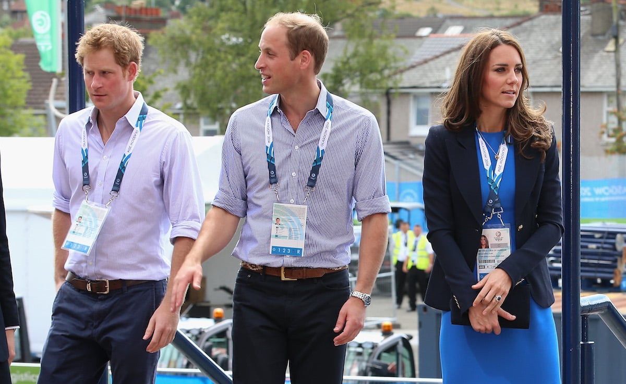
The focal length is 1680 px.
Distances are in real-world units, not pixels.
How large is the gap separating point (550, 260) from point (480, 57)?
925 inches

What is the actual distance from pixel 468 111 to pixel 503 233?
442 mm

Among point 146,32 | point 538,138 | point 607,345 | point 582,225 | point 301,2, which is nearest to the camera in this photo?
point 538,138

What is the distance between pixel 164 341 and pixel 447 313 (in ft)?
2.97

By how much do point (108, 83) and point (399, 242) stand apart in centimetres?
3116

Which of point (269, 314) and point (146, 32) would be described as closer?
point (269, 314)

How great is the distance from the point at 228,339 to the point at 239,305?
12.1 metres

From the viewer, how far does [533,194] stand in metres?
5.24

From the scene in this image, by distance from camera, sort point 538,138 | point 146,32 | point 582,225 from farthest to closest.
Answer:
1. point 146,32
2. point 582,225
3. point 538,138

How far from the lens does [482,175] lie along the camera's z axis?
5.25m

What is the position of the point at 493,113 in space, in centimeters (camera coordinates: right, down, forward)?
(58, -25, 541)

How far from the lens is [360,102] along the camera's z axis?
5203cm

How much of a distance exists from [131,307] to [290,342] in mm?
543

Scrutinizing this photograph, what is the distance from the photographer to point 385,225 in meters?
5.50

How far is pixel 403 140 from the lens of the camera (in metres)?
62.2

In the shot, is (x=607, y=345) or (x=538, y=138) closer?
(x=538, y=138)

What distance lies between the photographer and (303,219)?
5.39m

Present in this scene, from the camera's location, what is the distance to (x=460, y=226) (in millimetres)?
5246

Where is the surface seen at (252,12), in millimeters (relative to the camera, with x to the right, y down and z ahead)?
(-1745, -5213, 48562)

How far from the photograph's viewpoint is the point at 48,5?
20.9m

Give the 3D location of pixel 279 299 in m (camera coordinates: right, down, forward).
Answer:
(-0.11, 0.35, 5.37)

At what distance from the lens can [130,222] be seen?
5.63 meters

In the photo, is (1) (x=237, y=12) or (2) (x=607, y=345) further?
(1) (x=237, y=12)
